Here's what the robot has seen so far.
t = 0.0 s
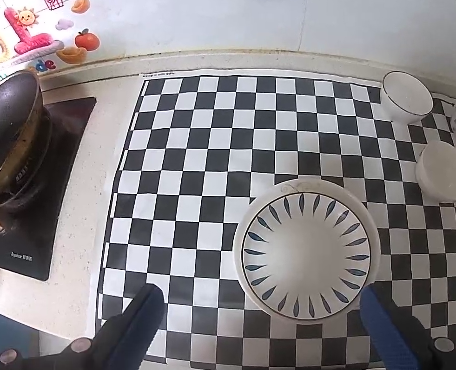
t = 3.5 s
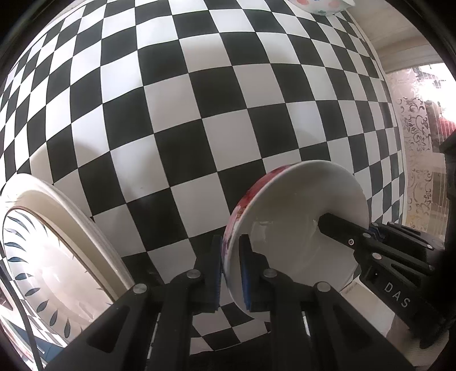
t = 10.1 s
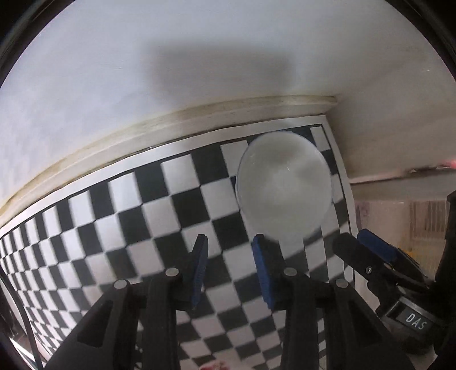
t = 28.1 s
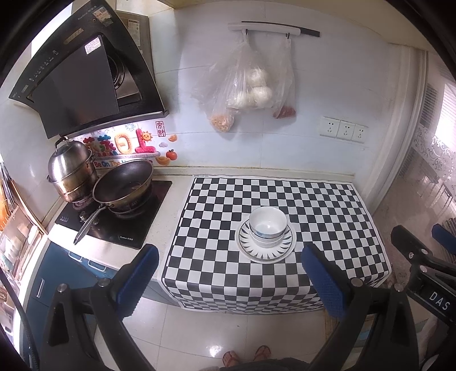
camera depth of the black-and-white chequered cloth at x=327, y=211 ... 69.3 centimetres
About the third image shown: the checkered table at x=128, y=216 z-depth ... 19.3 centimetres
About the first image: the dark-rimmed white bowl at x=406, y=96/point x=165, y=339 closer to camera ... point x=165, y=339
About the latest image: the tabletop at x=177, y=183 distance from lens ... 86.1 centimetres
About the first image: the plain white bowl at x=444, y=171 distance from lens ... 38.4 centimetres
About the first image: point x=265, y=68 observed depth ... 56.0 centimetres
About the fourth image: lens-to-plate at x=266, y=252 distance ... 53.9 centimetres
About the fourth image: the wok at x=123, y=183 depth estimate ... 75.8 centimetres
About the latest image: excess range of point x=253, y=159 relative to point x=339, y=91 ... 29.8 centimetres
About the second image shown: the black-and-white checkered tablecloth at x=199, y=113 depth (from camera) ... 16.7 centimetres
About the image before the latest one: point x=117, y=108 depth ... 13.4 centimetres
